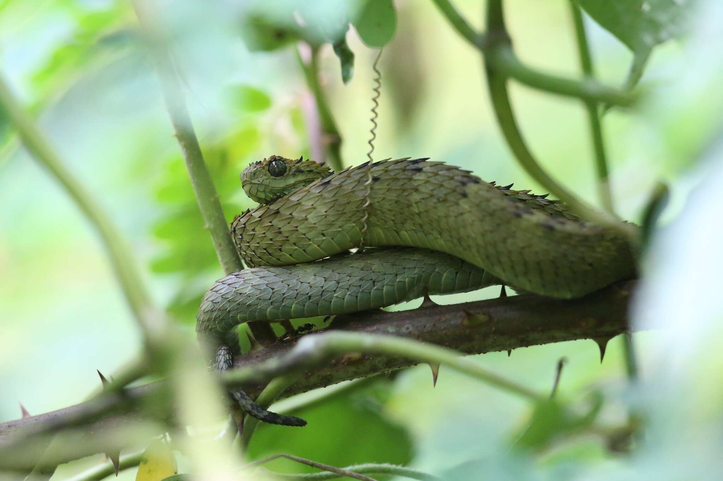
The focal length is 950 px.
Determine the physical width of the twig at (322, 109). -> I'd estimate 0.5cm.
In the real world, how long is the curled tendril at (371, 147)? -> It's 8.0cm long.
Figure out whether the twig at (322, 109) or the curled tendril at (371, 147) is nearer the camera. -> The curled tendril is closest.
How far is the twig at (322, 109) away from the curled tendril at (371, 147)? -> That's roughly 7.1cm.
